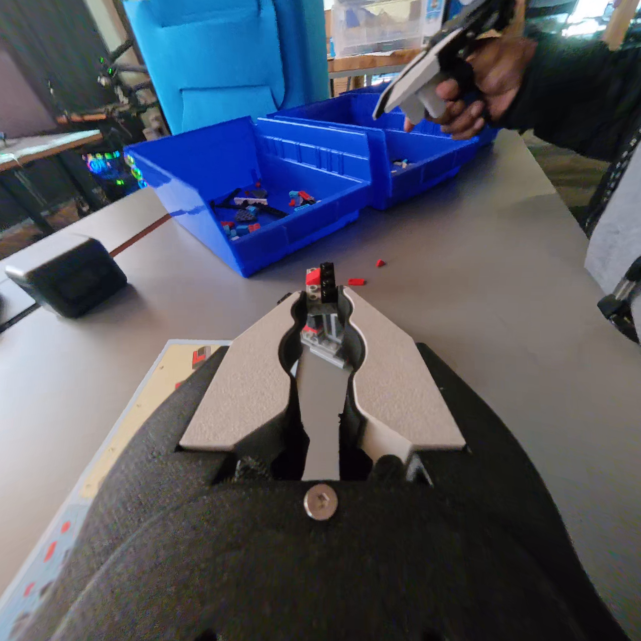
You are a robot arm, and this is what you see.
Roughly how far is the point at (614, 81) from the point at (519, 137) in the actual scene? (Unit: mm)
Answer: 341
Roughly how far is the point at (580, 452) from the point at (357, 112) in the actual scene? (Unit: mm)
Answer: 653
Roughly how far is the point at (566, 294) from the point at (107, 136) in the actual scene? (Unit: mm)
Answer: 3755
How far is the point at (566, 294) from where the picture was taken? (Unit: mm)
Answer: 246
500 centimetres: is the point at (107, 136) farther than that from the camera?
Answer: No.
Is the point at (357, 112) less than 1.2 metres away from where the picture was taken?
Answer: Yes.
